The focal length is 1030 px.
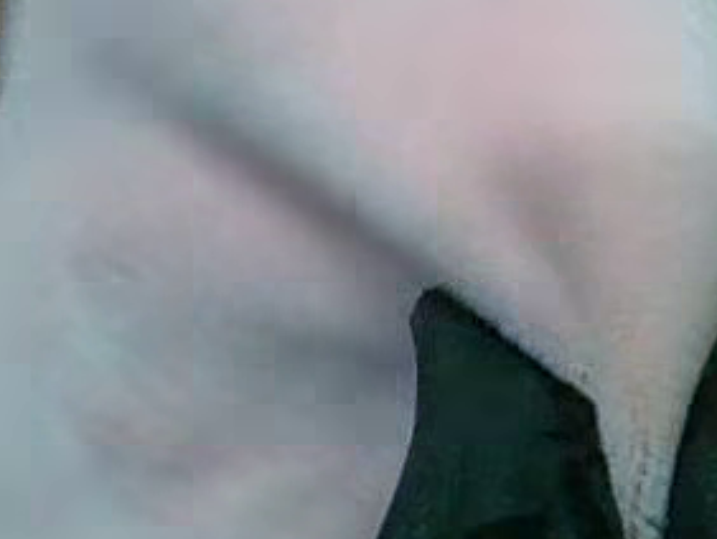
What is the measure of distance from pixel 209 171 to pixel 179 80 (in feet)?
0.038

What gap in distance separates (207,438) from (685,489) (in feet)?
0.209

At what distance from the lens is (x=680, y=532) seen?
61 millimetres

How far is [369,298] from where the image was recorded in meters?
0.097

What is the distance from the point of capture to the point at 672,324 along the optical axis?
69mm

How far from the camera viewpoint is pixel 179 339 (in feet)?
0.378

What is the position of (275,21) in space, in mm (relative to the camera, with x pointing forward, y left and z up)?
(106, 8, 25)

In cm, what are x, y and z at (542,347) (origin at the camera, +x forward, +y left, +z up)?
(7.2, -1.3, -0.5)

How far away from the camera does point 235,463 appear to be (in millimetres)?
113

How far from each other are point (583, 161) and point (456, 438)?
0.077ft

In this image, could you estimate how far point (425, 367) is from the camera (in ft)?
0.241

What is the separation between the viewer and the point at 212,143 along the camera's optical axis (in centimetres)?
11.3

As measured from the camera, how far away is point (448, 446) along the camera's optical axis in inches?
2.60

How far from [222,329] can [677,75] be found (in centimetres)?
5.5

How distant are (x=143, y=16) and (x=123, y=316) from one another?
34 millimetres

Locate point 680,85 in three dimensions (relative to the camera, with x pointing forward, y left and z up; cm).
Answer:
(7.8, -2.5, 1.4)

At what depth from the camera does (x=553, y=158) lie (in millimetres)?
77

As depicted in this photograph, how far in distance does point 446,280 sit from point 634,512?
0.024m
